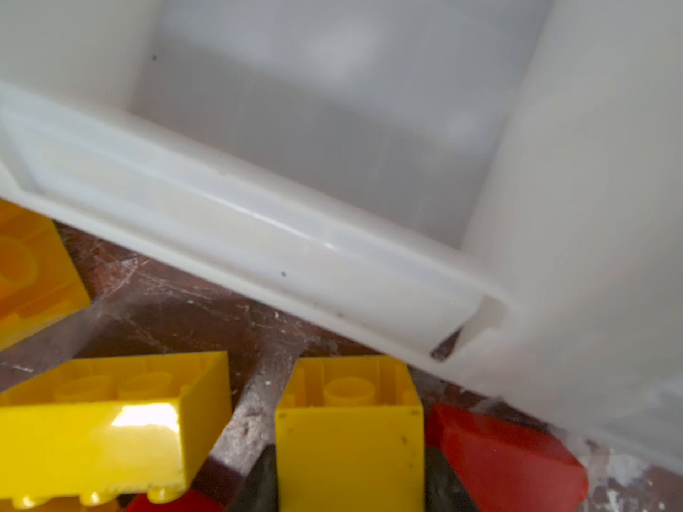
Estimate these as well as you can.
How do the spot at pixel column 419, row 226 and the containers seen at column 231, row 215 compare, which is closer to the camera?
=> containers seen at column 231, row 215
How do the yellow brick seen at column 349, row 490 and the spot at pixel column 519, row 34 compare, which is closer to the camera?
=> yellow brick seen at column 349, row 490
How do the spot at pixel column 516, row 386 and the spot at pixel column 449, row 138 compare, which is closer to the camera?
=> spot at pixel column 516, row 386
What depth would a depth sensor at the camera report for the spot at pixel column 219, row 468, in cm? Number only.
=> 11.5
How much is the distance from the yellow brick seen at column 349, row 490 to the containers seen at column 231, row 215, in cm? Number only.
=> 5.9
